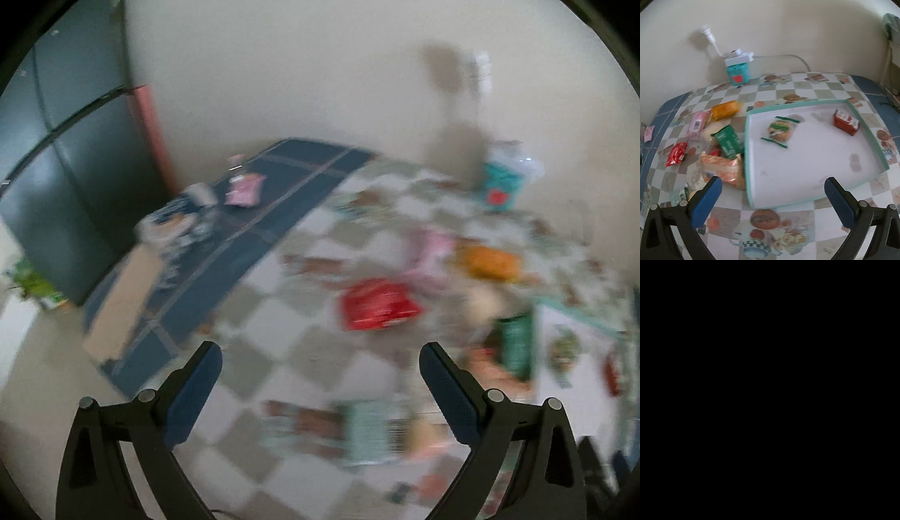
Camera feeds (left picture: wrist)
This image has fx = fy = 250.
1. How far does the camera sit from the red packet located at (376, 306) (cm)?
24.3 cm
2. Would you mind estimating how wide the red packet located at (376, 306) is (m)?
0.078 m
